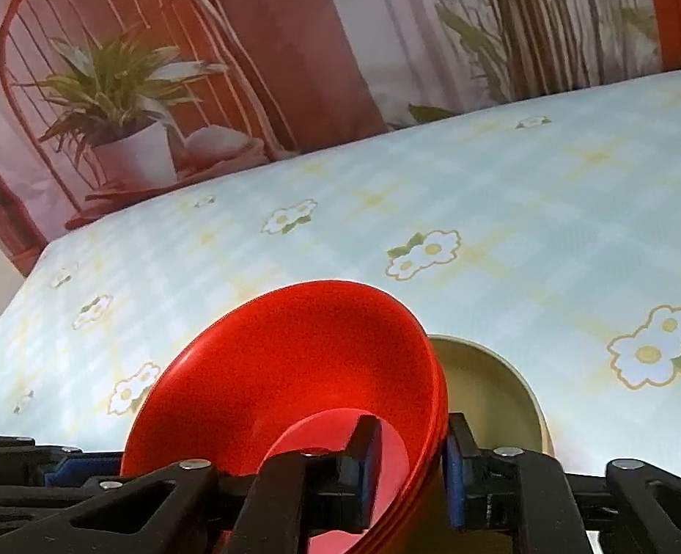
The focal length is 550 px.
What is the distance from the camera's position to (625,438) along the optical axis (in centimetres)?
17.8

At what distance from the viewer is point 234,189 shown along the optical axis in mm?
517

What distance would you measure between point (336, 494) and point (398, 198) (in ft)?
0.981

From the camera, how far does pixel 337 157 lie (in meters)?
0.472

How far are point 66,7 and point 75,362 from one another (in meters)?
0.425

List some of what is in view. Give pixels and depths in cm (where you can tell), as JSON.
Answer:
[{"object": "plate", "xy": [493, 380]}, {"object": "red bowls", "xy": [288, 358], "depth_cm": 20.6}]

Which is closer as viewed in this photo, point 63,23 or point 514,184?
point 514,184

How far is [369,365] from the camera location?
7.59 inches

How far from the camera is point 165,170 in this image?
0.686m

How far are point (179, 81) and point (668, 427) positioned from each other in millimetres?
585

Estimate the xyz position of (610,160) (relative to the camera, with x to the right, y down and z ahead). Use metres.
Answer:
(0.165, -0.074, 0.305)

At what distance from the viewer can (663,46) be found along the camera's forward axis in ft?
1.265

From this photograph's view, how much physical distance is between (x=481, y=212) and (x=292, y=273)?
128 millimetres

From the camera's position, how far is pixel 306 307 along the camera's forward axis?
0.197 m

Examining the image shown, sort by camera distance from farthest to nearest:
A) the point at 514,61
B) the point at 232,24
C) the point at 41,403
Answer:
1. the point at 232,24
2. the point at 514,61
3. the point at 41,403

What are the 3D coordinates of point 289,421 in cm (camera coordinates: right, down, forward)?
(-2.1, 5.6, 21.1)

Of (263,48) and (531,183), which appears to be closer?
(531,183)

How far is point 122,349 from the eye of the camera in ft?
1.282
